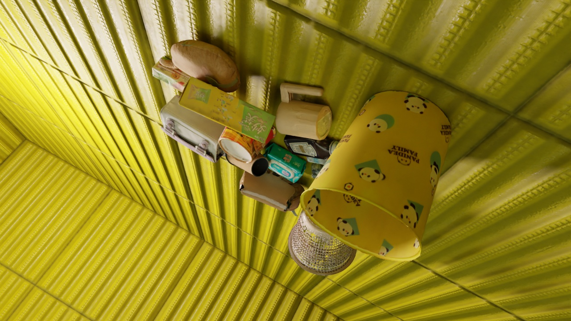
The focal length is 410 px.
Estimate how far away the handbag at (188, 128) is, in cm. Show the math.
Edge pixels: (160, 110), (223, 153)
Physical span ≈ 23.0 cm
Span in pixels = √((223 − 160)² + (153 − 110)²) = 76 px
Distance from the camera = focal length × physical span ÷ span in pixels = 410 × 23.0 ÷ 76 = 124.1 cm
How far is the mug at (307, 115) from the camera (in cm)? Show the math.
Edge pixels: (304, 85), (304, 138)
Physical span ≈ 11.9 cm
Span in pixels = 138 − 85 = 53 px
Distance from the camera = focal length × physical span ÷ span in pixels = 410 × 11.9 ÷ 53 = 92.1 cm
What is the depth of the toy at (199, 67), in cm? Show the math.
Edge pixels: (170, 48), (239, 77)
Physical span ≈ 17.7 cm
Span in pixels = √((239 − 170)² + (77 − 48)²) = 75 px
Distance from the camera = focal length × physical span ÷ span in pixels = 410 × 17.7 ÷ 75 = 96.8 cm
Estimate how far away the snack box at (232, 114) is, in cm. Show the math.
Edge pixels: (183, 89), (270, 130)
Physical span ≈ 22.6 cm
Span in pixels = √((270 − 183)² + (130 − 89)²) = 96 px
Distance from the camera = focal length × physical span ÷ span in pixels = 410 × 22.6 ÷ 96 = 96.5 cm
